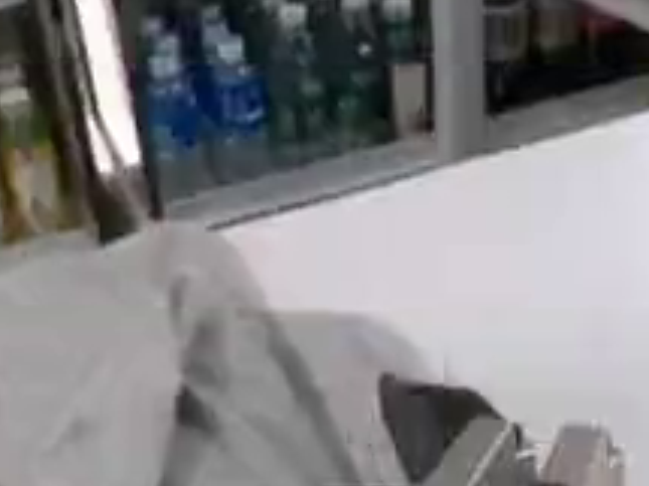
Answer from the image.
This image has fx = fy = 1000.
Which is closer to where the photo was taken from, the shirt at (x=98, y=333) or pixel (x=246, y=31)?
The shirt at (x=98, y=333)
what is distance between the shirt at (x=98, y=333) and pixel (x=194, y=282)
4.5cm
What distance separates pixel (x=194, y=282) from the camera?
39.2cm
What's the depth of pixel (x=233, y=122) in this frame?
121.1cm
